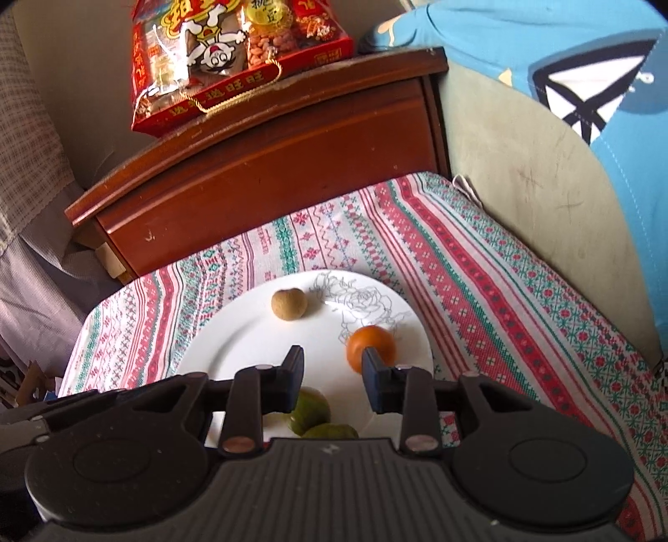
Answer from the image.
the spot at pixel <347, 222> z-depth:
33.4 centimeters
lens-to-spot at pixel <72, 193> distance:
47.6 centimeters
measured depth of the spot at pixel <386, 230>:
31.5 centimeters
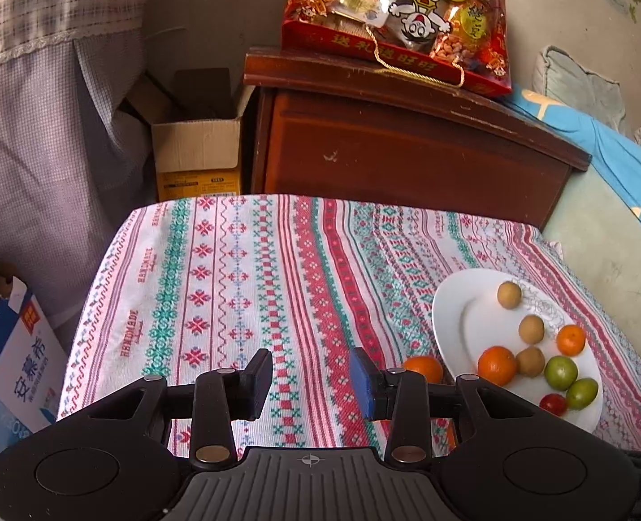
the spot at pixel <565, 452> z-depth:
4.6 centimeters
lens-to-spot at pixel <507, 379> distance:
20.9 centimeters
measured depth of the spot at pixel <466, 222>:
40.2 centimeters
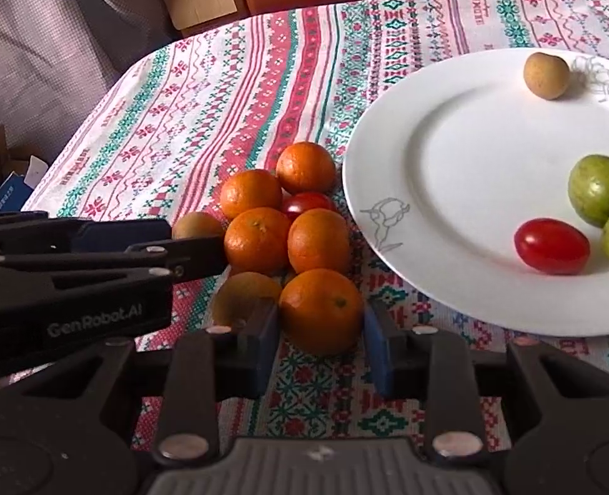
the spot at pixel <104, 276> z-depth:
13.5 centimeters
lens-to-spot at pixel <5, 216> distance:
18.8 centimeters
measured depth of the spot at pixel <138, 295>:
13.6 centimeters
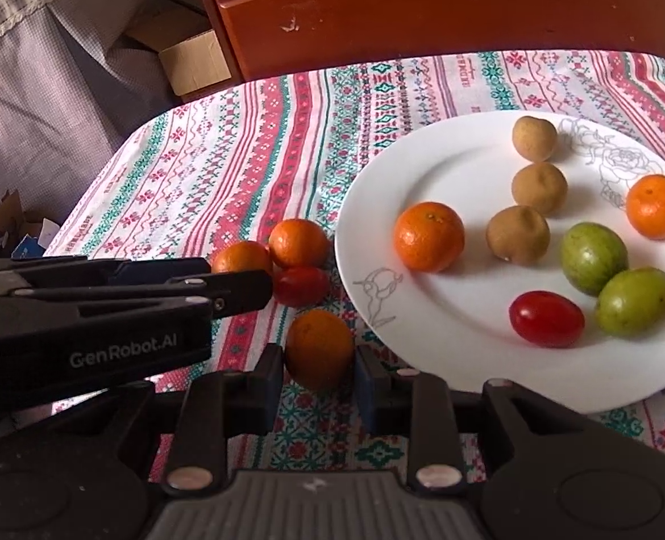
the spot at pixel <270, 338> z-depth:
19.4 centimeters
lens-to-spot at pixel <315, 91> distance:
33.8 centimeters
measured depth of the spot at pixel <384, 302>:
17.5 centimeters
